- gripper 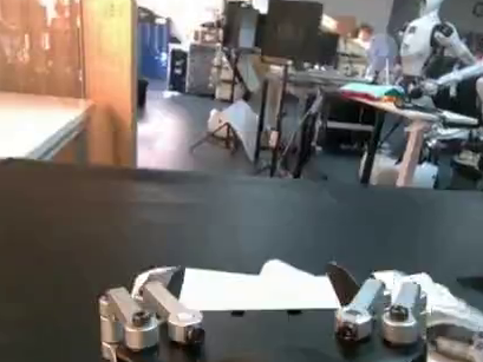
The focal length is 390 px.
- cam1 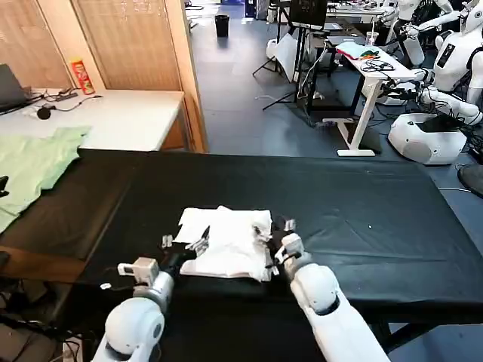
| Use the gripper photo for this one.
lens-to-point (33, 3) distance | 119.5 cm |
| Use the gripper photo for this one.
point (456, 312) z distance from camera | 31.7 cm |
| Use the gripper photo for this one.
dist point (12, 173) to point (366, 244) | 50.2 cm |
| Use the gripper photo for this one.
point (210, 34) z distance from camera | 635.0 cm |
